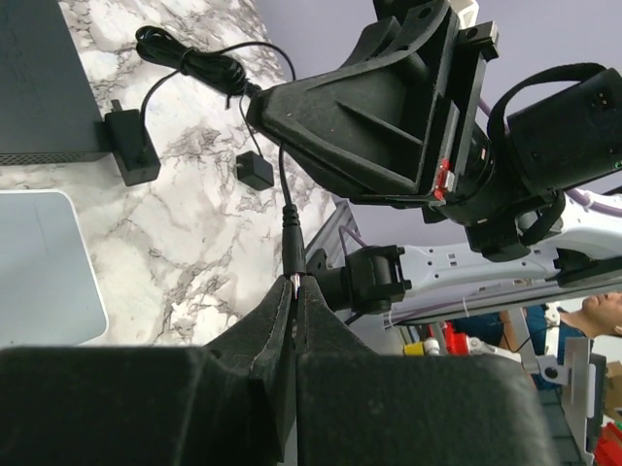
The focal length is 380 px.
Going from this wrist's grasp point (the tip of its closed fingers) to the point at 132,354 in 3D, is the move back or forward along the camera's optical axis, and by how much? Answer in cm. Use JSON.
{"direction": "back", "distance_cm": 11.6}

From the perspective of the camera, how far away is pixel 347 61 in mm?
203

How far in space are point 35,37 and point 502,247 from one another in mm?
367

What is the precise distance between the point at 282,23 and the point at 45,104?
56.5 cm

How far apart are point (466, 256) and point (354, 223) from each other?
14.72 inches

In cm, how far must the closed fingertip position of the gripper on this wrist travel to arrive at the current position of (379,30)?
14.7

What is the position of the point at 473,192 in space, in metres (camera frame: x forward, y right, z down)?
(0.241, 0.102, -0.029)

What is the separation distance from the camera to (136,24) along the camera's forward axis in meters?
0.387

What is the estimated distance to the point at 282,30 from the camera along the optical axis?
0.712 metres

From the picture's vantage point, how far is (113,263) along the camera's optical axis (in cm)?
29.7

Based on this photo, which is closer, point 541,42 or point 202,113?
point 202,113

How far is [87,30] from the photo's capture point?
33.1 centimetres

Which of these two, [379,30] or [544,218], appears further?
[544,218]

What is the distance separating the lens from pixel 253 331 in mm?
89

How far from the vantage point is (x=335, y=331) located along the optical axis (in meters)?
0.089

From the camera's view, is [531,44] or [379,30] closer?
[379,30]

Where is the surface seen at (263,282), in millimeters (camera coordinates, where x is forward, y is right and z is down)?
(482, -63, 56)

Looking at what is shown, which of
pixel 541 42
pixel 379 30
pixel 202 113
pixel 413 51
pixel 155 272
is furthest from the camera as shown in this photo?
pixel 541 42

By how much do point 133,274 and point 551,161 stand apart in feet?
1.022

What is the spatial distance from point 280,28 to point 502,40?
39.3cm

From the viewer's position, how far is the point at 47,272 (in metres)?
0.230

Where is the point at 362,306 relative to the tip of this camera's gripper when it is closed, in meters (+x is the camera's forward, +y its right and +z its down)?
(0.356, 0.072, 0.072)

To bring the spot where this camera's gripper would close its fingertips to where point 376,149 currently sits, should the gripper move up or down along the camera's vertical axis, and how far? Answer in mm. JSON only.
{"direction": "up", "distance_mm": 59}

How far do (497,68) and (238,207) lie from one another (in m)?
0.510

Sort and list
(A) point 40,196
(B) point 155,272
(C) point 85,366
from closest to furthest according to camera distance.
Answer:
1. (C) point 85,366
2. (A) point 40,196
3. (B) point 155,272

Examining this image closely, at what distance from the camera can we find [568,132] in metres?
0.217

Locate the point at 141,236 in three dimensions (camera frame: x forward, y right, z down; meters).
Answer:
(0.328, -0.149, -0.001)
